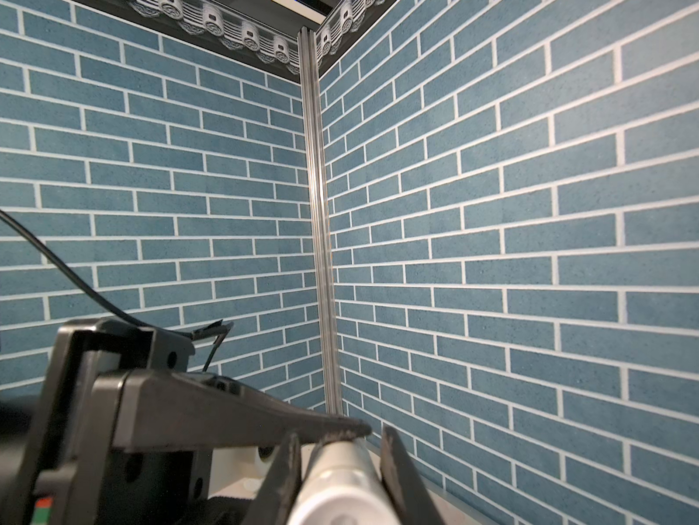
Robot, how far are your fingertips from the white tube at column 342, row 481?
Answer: 2.9 cm
